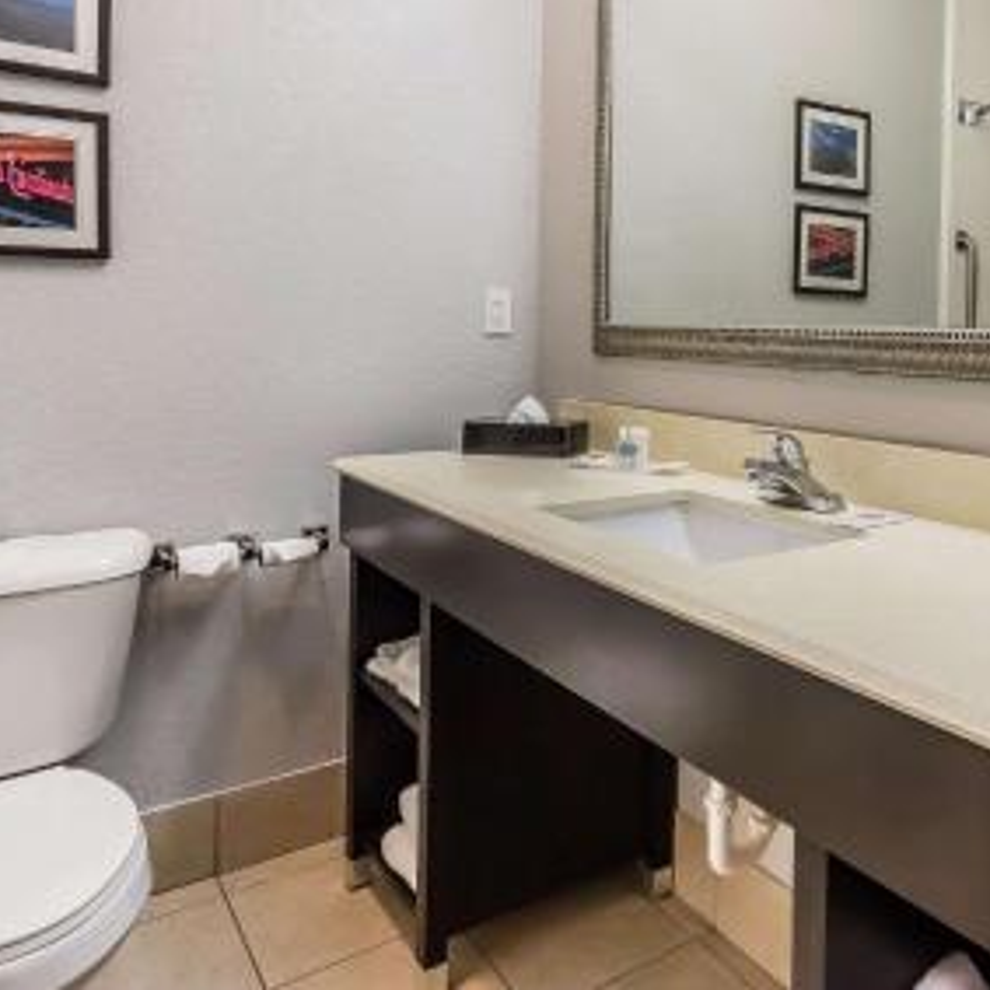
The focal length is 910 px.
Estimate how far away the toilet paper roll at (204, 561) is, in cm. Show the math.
Opposite edges: (176, 565), (241, 554)
True span ≈ 12.0 cm
Apparent span = √((241 − 176)² + (565 − 554)²) = 66 px
Depth = focal length × true span ÷ apparent span = 910 × 12.0 ÷ 66 = 165.5 cm
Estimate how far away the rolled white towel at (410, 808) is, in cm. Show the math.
Opposite edges: (416, 782), (414, 833)
True span ≈ 9.6 cm
Apparent span = √((416 − 414)² + (833 − 782)²) = 51 px
Depth = focal length × true span ÷ apparent span = 910 × 9.6 ÷ 51 = 171.3 cm
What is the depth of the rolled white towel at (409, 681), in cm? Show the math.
Opposite edges: (414, 648), (416, 708)
True span ≈ 10.7 cm
Apparent span = √((416 − 414)² + (708 − 648)²) = 60 px
Depth = focal length × true span ÷ apparent span = 910 × 10.7 ÷ 60 = 162.3 cm
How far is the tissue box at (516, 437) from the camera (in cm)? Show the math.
Opposite edges: (460, 436), (588, 439)
True span ≈ 25.7 cm
Apparent span = √((588 − 460)² + (439 − 436)²) = 128 px
Depth = focal length × true span ÷ apparent span = 910 × 25.7 ÷ 128 = 182.7 cm
